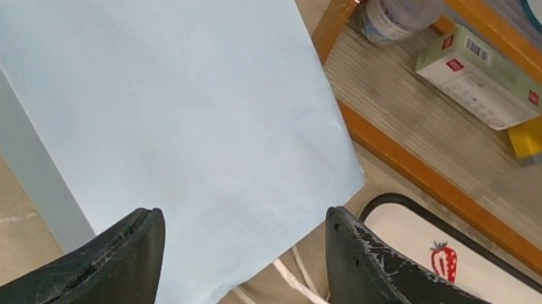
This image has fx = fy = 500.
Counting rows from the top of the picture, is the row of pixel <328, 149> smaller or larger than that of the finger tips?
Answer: smaller
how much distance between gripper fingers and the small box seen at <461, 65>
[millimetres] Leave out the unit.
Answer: 371
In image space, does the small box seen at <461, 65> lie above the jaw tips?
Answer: yes
